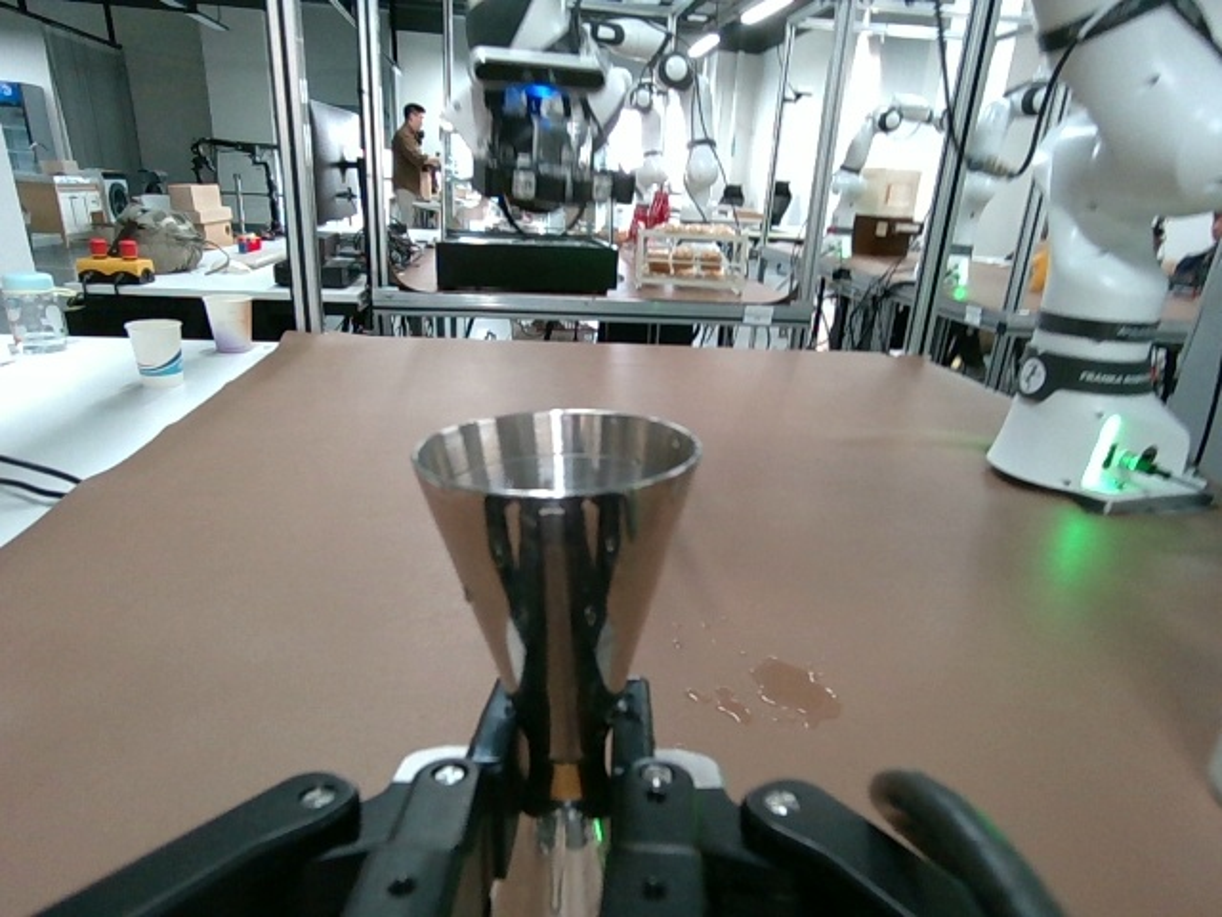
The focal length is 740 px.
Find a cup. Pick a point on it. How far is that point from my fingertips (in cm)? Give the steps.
Where the fingertips would meet: at (570, 746), depth ≈ 16.4 cm
Cup: at (155, 335), depth ≈ 101.2 cm
Ahead = object depth - fingertip depth = 101.2 - 16.4 = 84.8 cm
Right of the fingertips ≈ -62.6 cm
Down from the fingertips ≈ -24.3 cm
Total distance = √(ahead² + right² + down²) = √(84.8² + (-62.6)² + (-24.3)²) = 108.2 cm
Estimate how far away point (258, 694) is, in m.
0.429
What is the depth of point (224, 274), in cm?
203.3
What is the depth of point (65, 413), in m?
0.881
